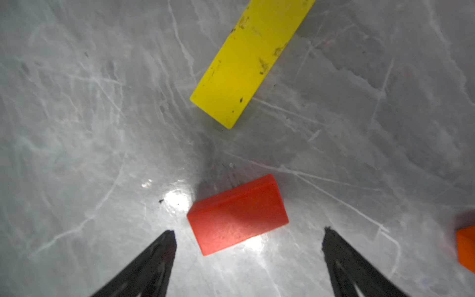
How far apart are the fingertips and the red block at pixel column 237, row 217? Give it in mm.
13 mm
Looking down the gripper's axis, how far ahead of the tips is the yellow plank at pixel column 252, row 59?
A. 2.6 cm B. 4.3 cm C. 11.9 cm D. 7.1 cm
B.
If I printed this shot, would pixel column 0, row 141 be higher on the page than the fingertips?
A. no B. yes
B.
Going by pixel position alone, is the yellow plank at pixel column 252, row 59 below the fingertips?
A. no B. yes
A.
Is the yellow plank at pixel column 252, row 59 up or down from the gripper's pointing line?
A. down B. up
B.
